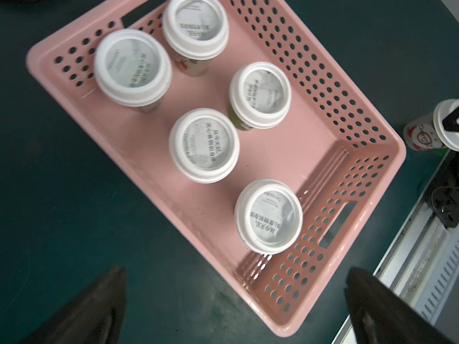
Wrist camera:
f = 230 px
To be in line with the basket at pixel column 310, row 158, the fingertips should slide 10.7cm right.
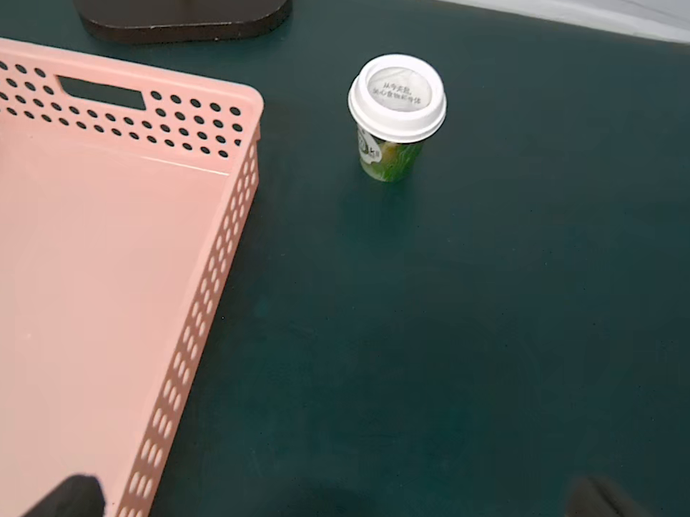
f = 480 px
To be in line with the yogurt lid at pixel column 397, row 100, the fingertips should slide 4.9cm right.
